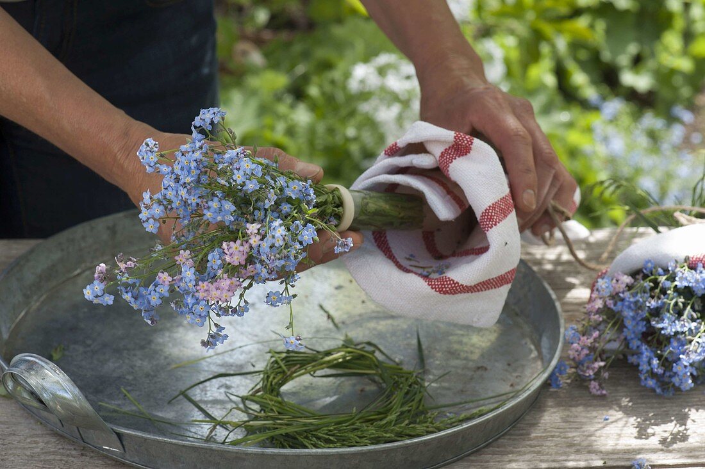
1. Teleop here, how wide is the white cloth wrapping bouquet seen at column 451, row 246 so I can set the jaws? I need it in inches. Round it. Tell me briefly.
I'd say 6 inches.
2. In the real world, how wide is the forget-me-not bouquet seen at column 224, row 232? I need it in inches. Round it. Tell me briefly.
Best guess: 6 inches.
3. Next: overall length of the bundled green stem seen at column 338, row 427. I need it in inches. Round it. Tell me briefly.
Best guess, 9 inches.
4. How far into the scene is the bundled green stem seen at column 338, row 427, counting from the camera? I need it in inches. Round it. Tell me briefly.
36 inches or so.
